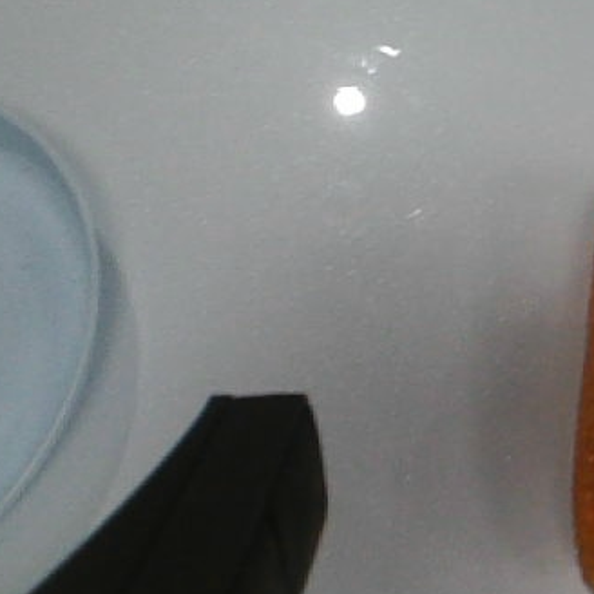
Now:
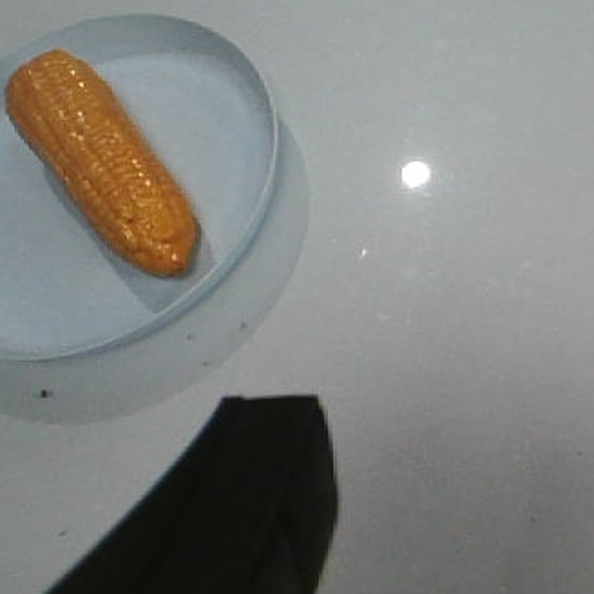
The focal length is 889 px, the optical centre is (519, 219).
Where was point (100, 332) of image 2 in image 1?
out of view
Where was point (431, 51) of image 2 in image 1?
[338, 197]
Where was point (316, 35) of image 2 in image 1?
[183, 146]
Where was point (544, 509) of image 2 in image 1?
out of view
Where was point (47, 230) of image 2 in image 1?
out of view
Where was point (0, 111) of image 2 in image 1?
out of view
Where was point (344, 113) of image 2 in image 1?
[206, 273]
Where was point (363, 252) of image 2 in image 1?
hidden
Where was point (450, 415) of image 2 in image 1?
out of view
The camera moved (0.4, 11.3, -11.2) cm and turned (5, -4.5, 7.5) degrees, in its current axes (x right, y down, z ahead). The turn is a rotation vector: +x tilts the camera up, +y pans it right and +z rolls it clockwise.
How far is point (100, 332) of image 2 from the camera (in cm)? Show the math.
Same point in image 1: out of view, so can't triangulate
Depth by eye: about 39.6 cm
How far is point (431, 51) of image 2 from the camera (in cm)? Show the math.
Same point in image 1: (338, 197)
Lens distortion: small
With the camera's turn undone = (338, 197) rotated by (-5, 4.5, -7.5) degrees = (413, 293)
Parallax in y = 293 - 51 = 242 px
Pixels from centre = 293 - 219 = 74 px
Depth = (focal length * move down - pixels from centre * move ahead) / parallax = (889 * 11.3 - 74 * (-11.2)) / 242 = (10045.7 - (-828.8)) / 242 = 10874.5 / 242 = 44.9 cm
